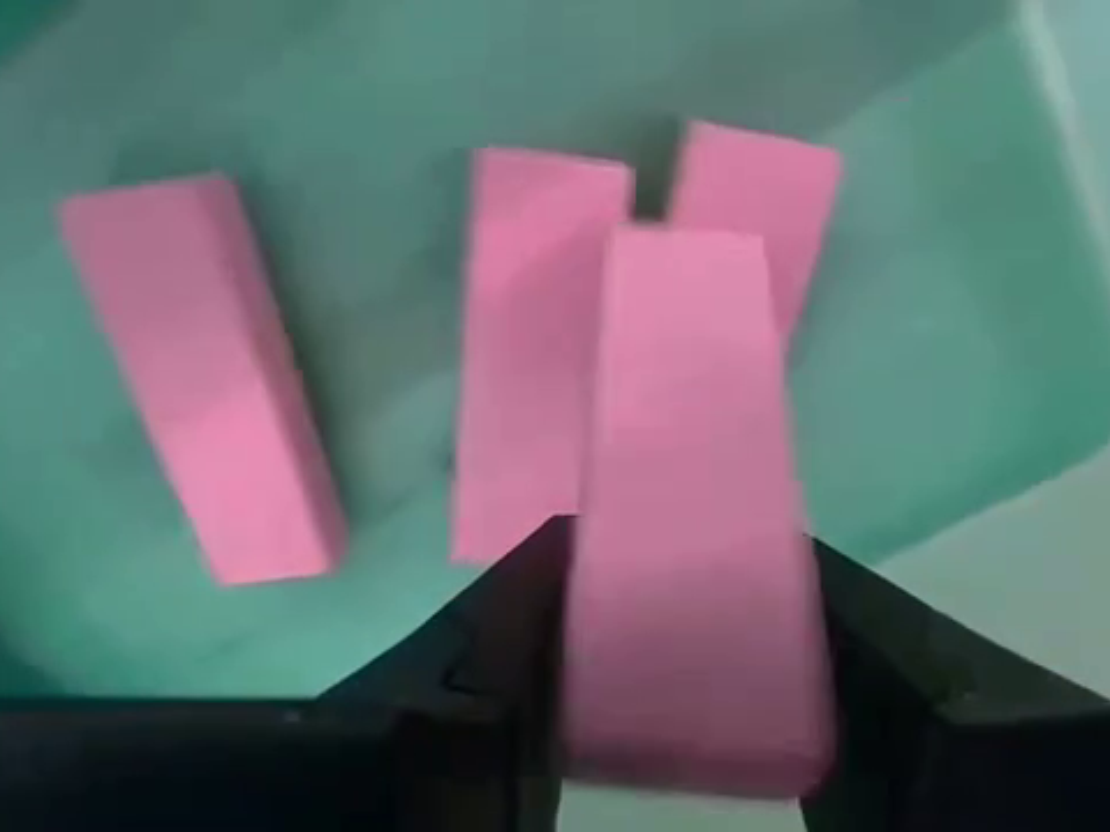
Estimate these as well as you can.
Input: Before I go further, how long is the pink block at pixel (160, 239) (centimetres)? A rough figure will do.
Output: 7 cm.
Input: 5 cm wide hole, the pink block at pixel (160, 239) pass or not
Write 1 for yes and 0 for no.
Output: 1
